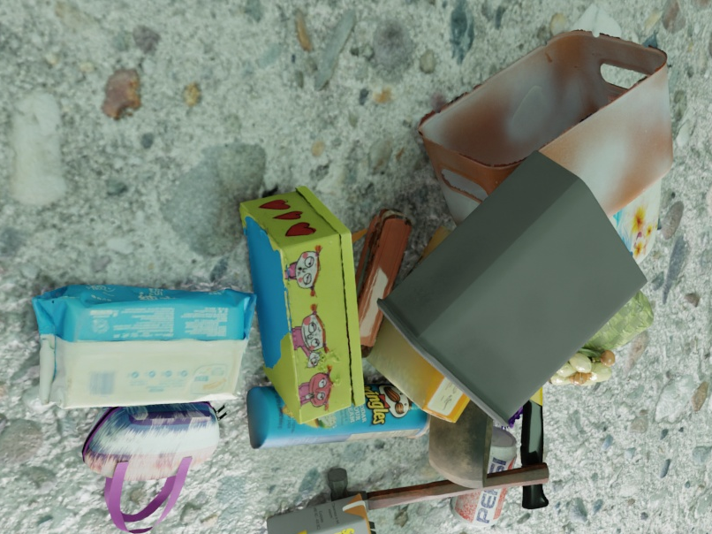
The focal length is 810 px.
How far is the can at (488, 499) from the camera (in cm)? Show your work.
Opposite edges: (515, 436), (465, 521)
Physical size across the view ≈ 14.4 cm
Size in the image = √((515 − 465)² + (521 − 436)²) = 99 px
Depth = focal length × physical size / size in the image = 810 × 14.4 / 99 = 117.8 cm
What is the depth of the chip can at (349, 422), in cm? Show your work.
Opposite edges: (248, 426), (427, 414)
Physical size across the view ≈ 21.7 cm
Size in the image = √((427 − 248)² + (426 − 414)²) = 179 px
Depth = focal length × physical size / size in the image = 810 × 21.7 / 179 = 98.2 cm
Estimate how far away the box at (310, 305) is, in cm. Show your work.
Opposite edges: (284, 192), (320, 418)
Physical size across the view ≈ 24.1 cm
Size in the image = √((320 − 284)² + (418 − 192)²) = 229 px
Depth = focal length × physical size / size in the image = 810 × 24.1 / 229 = 85.2 cm
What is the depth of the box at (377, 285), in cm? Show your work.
Opposite edges: (403, 214), (362, 354)
Physical size across the view ≈ 17.3 cm
Size in the image = √((403 − 362)² + (354 − 214)²) = 146 px
Depth = focal length × physical size / size in the image = 810 × 17.3 / 146 = 96.0 cm
